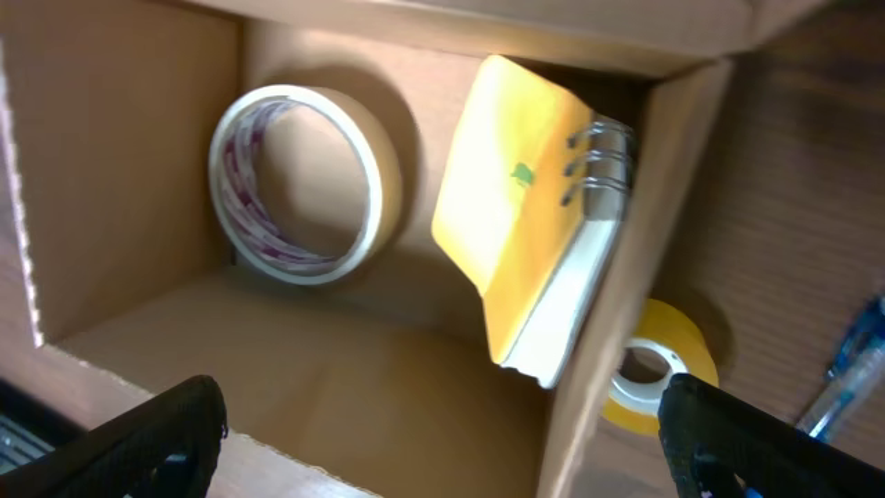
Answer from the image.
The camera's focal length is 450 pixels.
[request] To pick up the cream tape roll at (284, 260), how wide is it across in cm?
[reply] 9.1 cm
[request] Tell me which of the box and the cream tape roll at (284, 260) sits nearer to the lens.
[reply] the box
